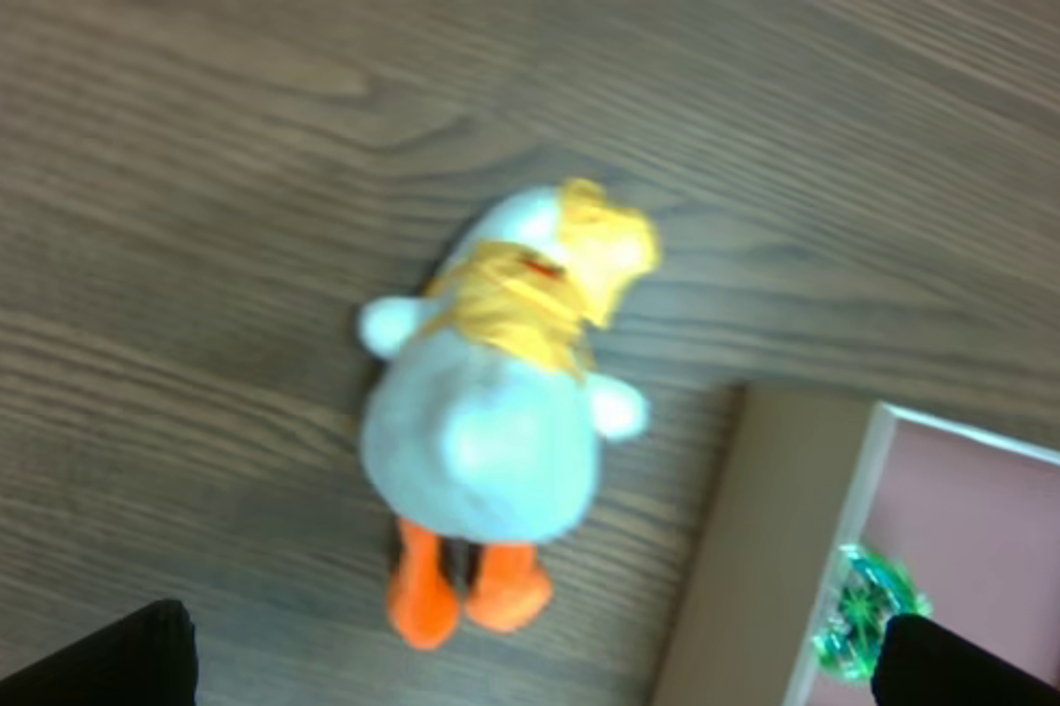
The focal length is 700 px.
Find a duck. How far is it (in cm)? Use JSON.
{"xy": [497, 411], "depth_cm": 20.2}
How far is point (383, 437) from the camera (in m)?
0.22
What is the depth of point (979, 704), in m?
0.07
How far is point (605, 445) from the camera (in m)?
0.28
